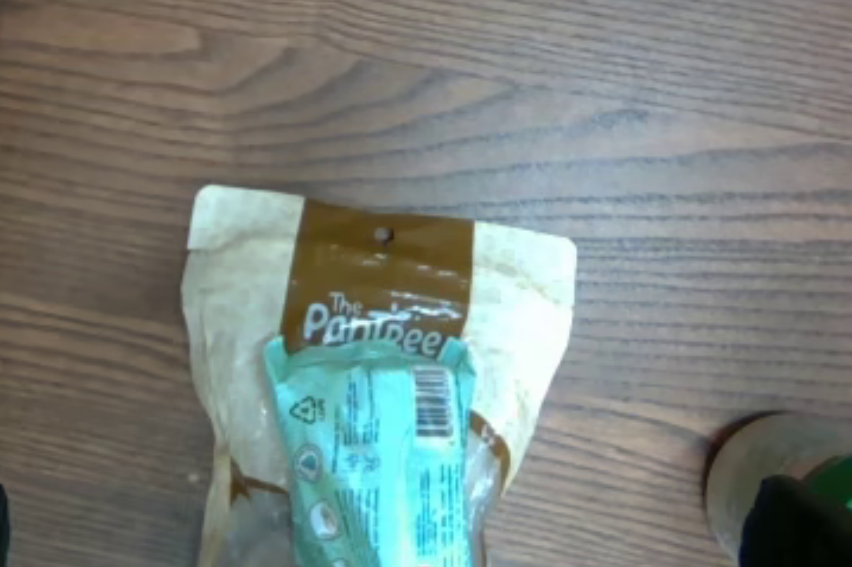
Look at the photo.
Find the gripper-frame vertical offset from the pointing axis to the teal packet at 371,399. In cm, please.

9.5 centimetres down.

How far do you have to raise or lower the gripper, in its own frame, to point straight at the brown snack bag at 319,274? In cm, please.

6.8 centimetres down.

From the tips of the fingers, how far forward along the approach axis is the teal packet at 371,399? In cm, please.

14.4 centimetres.

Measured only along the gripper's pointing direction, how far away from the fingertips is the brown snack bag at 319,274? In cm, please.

18.6 centimetres.

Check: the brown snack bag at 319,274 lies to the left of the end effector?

Yes.

